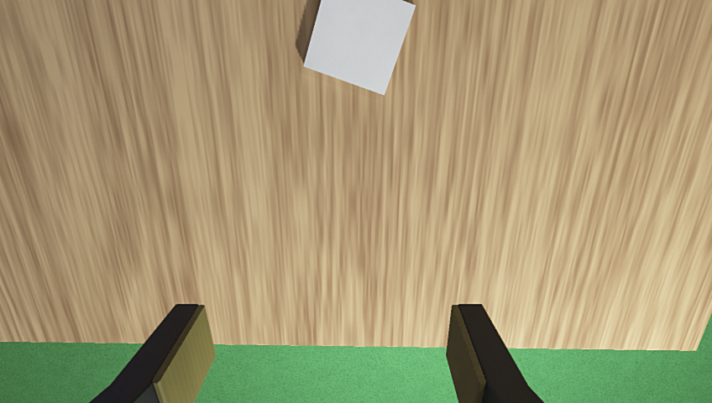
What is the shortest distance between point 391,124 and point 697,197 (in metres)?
0.292

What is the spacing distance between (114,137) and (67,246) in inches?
5.16

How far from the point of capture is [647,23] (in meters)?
0.285

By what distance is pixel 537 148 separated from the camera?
0.321 m

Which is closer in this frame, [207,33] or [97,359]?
[207,33]

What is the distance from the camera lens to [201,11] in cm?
28.7

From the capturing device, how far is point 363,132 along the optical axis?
0.318m

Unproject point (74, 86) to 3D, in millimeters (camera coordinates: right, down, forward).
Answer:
(-240, -98, 308)

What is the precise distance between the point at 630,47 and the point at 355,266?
30.1cm

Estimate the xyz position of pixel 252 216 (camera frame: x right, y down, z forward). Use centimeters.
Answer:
(-9.9, 1.4, 34.7)

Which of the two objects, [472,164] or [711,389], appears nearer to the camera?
[472,164]

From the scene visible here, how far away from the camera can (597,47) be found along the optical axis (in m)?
0.292

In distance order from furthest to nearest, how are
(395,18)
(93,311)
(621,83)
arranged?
(93,311), (621,83), (395,18)

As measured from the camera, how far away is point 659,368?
148.3 cm

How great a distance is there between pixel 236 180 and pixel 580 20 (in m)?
0.317

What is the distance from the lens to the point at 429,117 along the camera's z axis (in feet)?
1.025

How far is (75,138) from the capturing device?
32.3 cm
